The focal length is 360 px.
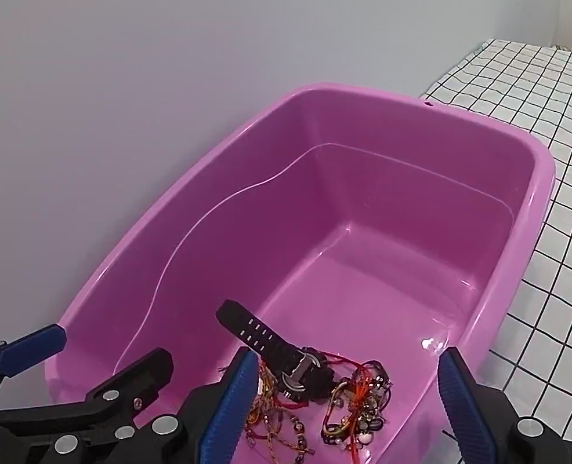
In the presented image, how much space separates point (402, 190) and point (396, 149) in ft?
0.149

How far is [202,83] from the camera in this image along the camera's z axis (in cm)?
29.9

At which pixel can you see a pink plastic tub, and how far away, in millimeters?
(538, 202), 168 millimeters

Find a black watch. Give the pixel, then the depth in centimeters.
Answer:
(283,348), 26.7 centimeters

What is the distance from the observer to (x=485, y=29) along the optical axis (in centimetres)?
64.8

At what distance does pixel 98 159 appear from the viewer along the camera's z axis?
0.260m

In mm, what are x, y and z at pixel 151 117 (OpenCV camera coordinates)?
(-117, -99, 279)

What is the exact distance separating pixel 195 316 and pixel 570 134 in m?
0.599

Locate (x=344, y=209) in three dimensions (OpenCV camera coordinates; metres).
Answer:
(0.067, -0.026, 0.408)

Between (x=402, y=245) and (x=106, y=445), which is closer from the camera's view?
(x=106, y=445)

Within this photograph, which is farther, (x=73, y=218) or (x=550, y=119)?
(x=550, y=119)

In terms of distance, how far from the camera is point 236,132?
30.3cm

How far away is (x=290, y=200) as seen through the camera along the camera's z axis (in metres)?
0.363

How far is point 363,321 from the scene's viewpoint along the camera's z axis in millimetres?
345

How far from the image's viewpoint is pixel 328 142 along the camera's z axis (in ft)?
1.145

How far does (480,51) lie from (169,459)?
877 mm

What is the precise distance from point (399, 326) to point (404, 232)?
10.2 centimetres

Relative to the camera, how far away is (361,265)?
1.269 ft

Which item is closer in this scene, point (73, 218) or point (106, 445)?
point (106, 445)
